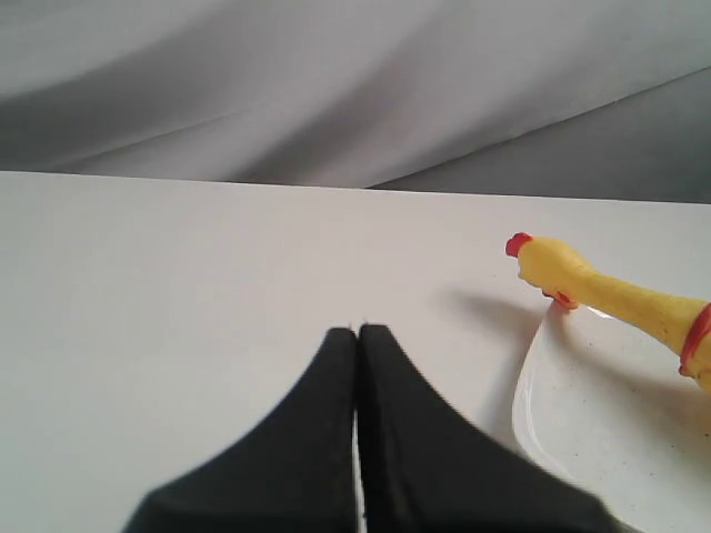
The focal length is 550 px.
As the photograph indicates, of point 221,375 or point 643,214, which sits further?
point 643,214

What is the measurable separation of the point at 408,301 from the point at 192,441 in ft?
0.663

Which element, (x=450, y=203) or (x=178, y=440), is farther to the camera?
(x=450, y=203)

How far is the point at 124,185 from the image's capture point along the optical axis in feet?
2.096

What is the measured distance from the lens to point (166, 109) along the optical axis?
723 mm

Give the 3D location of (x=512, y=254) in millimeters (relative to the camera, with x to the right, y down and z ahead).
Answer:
(134, 11, 460)

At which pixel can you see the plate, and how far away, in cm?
(600, 433), 33.9 cm

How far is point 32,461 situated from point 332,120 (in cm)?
55.0

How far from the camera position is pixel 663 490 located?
0.305m

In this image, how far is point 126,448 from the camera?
0.325 metres

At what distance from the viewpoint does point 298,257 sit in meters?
0.511

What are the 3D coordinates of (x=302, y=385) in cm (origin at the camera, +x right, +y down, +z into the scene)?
(-0.8, 2.3, 8.9)

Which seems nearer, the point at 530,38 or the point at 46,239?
the point at 46,239

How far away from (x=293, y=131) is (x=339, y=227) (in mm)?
248

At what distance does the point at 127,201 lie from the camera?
602mm

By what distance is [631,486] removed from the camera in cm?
30.7

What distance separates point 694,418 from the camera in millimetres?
351

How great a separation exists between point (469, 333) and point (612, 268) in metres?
0.179
